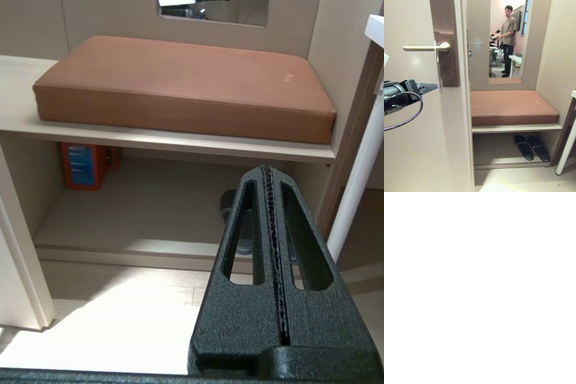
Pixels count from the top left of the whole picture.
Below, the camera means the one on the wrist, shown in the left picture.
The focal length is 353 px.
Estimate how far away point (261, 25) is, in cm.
110.6
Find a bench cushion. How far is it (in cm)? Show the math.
Location: (186, 86)
Edges: (43, 75), (330, 100)
Span in pixels = √((330 - 43)² + (100 - 75)²) = 288 px
Real span ≈ 66.1 cm
Distance = focal length × real span / span in pixels = 353 × 66.1 / 288 = 81.0 cm
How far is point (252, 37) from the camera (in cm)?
112.1
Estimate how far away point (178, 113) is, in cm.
78.9
